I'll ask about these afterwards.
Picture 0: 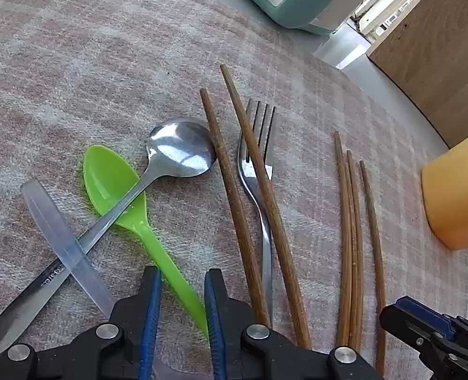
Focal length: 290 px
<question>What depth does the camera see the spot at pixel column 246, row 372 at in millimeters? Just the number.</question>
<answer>63</answer>
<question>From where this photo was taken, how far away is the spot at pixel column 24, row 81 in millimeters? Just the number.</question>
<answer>118</answer>
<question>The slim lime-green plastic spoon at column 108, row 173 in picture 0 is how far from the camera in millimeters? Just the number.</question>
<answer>121</answer>
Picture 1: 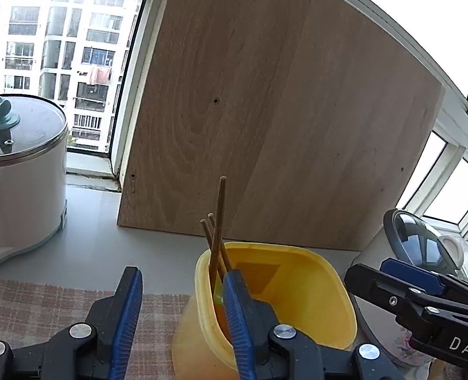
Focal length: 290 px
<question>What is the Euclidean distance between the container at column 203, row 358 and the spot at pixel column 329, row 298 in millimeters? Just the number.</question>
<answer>137</answer>
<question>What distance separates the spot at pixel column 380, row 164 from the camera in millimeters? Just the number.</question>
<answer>493</answer>
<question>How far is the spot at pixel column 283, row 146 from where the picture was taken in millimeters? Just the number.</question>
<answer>411</answer>
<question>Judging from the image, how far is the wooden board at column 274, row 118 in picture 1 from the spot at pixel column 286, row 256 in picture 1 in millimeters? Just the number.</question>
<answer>194</answer>
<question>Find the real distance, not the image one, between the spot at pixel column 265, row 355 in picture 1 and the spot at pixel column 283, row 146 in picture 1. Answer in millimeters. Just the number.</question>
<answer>361</answer>
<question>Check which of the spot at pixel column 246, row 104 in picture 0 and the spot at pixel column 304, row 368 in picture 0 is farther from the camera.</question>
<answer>spot at pixel column 246, row 104 in picture 0</answer>
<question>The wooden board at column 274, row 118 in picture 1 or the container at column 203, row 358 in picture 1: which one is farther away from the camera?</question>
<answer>wooden board</answer>
